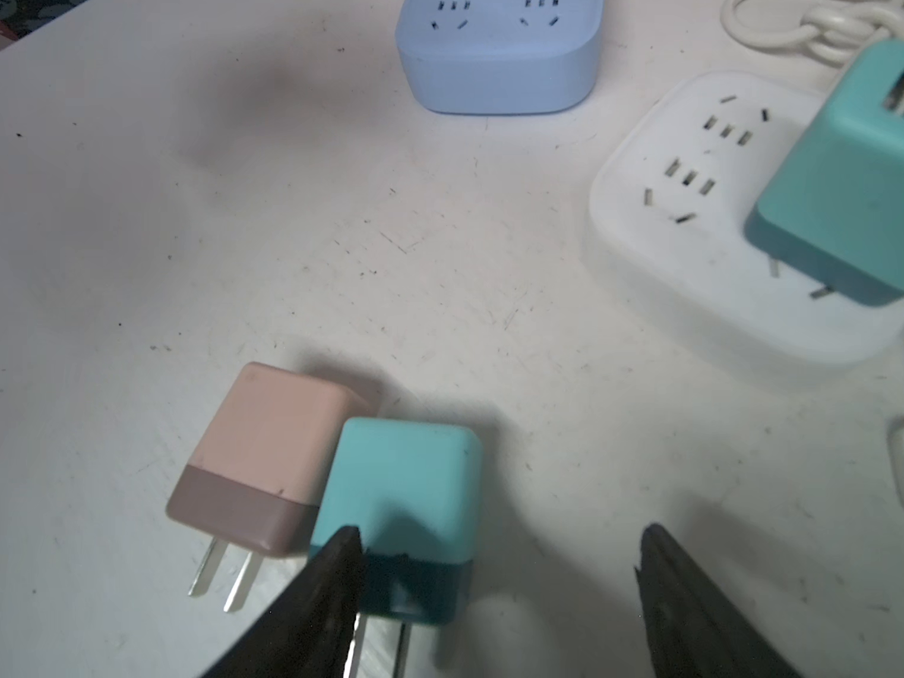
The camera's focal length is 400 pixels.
Q: relative position of the teal plug near <402, 495> wrt fingertips in gripper coords
Use cm. Reply in plain English.
A: In the end effector's own frame, reaching the teal plug near <402, 495> takes a move of 2.5 cm to the left, 0.0 cm up and 1.3 cm forward.
Q: What is the distance between the camera and the pink plug near <265, 453>? Use cm. Reply in plain English.
A: The estimated depth of the pink plug near <265, 453> from the camera is 11.4 cm.
Q: What is the up/down distance the TCP must travel in the tool frame to align with the white square socket block? Use cm. Reply in plain English.
A: Viewed through the wrist-mounted camera, the white square socket block is displaced vertically from the gripper's boresight by 5.7 cm up.
Q: Given the gripper's current pointing direction, how far ahead of the fingertips is the white square socket block? Use cm. Reply in plain English.
A: The fingertips would draw level with the white square socket block after a forward move of 6.5 cm.
Q: Left/right offset of the pink plug near <265, 453> with respect to the end effector? Use cm. Reply in plain English.
A: Compared with the fingertips, the pink plug near <265, 453> sits off to the side by 6.6 cm to the left.
Q: In the tool frame, what's the up-or-down component of the offset to the pink plug near <265, 453> from the tool axis? Use cm. Reply in plain English.
A: Viewed through the wrist-mounted camera, the pink plug near <265, 453> is displaced vertically from the gripper's boresight by 0.3 cm up.
Q: From the wrist camera, does the white square socket block show up left or right of the gripper? Reply in plain English.
A: From the hand's current position, the white square socket block is to the right.
